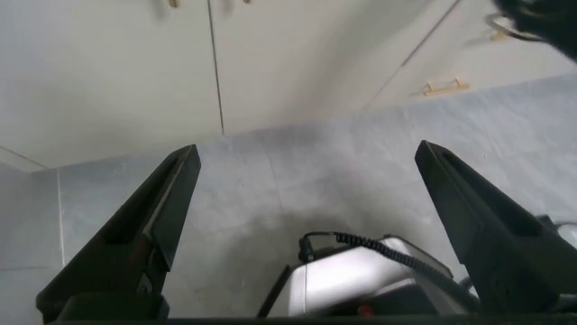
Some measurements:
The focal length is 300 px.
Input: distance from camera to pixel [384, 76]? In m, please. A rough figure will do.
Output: ~0.59 m
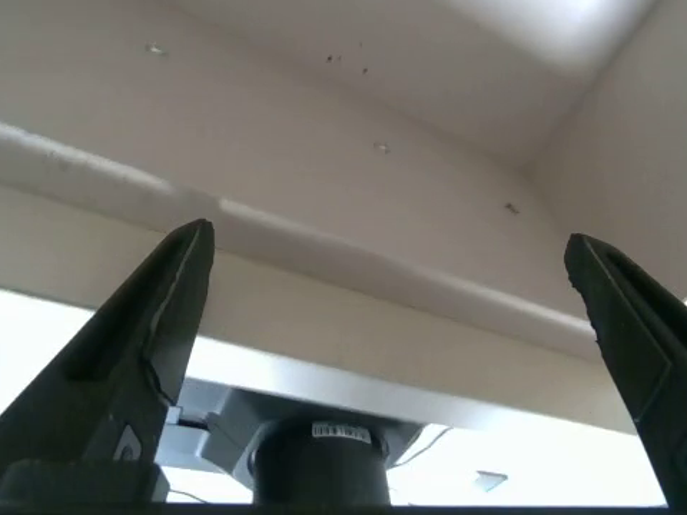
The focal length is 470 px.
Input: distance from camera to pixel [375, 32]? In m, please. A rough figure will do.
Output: ~0.23 m
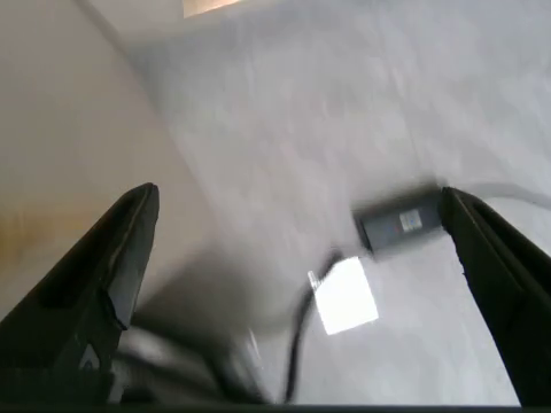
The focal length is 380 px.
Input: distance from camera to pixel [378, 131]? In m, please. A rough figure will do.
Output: ~0.80 m
